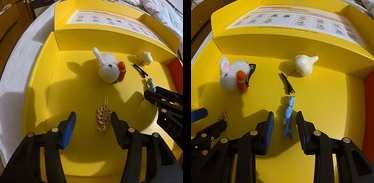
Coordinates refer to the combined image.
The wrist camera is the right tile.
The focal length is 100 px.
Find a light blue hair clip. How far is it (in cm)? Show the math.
Position in the image: (289, 115)
Opposite edges: (287, 133), (288, 97)
Span in pixels = sqrt((288 - 287)**2 + (133 - 97)**2) = 36 px
Real span ~ 4.5 cm
Depth = focal length * real span / span in pixels = 100 * 4.5 / 36 = 12.5 cm
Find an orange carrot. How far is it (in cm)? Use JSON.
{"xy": [242, 82], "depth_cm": 12.7}
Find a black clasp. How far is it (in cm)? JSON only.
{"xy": [289, 87], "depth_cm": 14.2}
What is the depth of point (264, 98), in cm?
14.4
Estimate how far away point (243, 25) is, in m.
0.16
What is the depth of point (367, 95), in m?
0.13
